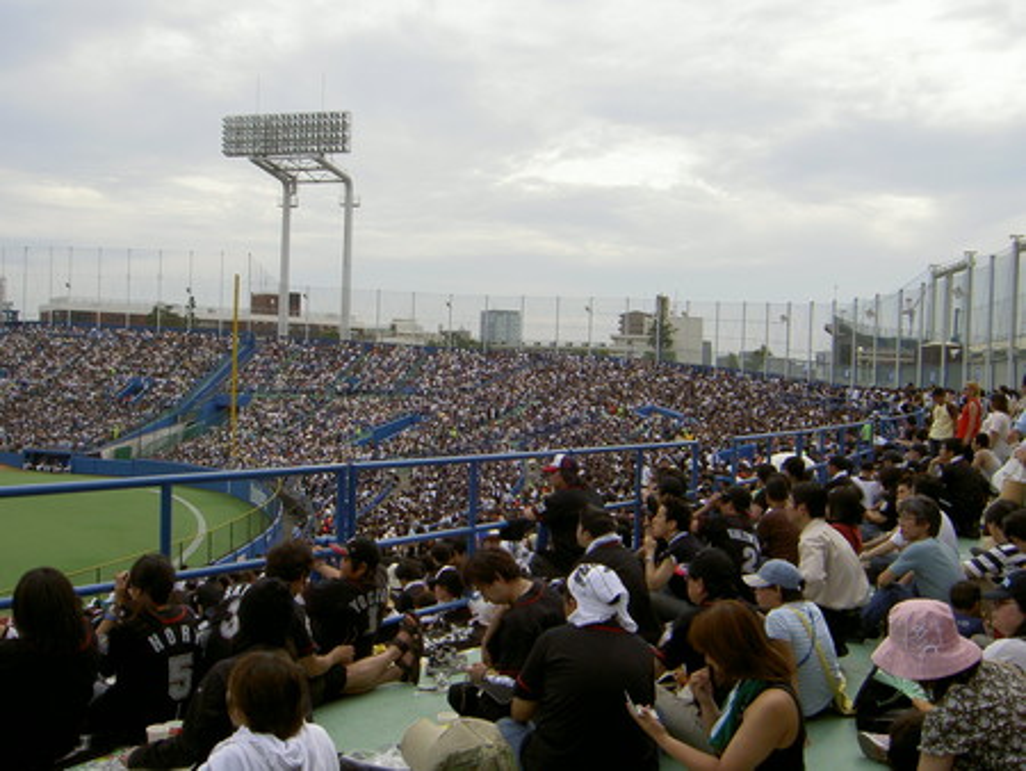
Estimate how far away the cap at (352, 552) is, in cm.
520.0
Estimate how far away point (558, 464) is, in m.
6.930
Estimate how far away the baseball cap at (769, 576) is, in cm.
460.0
